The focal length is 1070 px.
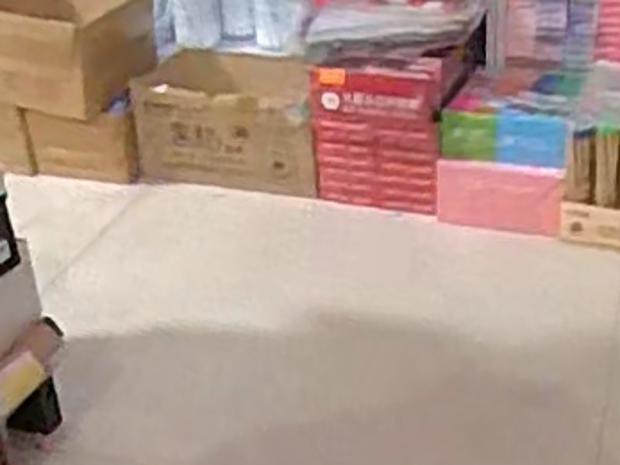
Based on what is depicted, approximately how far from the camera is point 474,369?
51.73 inches

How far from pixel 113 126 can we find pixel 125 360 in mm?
525

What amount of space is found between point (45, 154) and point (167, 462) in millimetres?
817

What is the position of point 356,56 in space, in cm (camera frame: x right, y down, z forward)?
(7.2, -26.7, 164.7)

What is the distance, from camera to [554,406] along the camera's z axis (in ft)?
3.98

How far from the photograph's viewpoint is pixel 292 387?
1.34 m

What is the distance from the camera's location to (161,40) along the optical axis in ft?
6.59

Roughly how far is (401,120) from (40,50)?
1.988 feet

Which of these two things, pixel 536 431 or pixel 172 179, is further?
pixel 172 179

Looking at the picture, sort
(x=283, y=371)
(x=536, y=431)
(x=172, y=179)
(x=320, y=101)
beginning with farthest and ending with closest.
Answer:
1. (x=172, y=179)
2. (x=320, y=101)
3. (x=283, y=371)
4. (x=536, y=431)

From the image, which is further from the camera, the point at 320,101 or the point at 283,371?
the point at 320,101

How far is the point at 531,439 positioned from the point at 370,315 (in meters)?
0.34

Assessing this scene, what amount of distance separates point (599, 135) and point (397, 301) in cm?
36.8

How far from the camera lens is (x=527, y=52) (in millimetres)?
1694

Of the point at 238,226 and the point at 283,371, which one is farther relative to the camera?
the point at 238,226

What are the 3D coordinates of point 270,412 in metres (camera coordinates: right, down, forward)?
(-0.047, 0.218, 1.294)

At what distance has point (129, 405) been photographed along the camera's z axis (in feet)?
4.33

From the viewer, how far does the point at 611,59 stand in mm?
1638

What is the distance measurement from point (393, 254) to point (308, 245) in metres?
0.15

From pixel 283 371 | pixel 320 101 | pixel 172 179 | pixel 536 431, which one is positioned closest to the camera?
pixel 536 431

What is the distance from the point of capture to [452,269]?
152.3cm

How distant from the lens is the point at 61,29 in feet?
5.80

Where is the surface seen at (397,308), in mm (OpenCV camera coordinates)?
(120, 103, 1446)
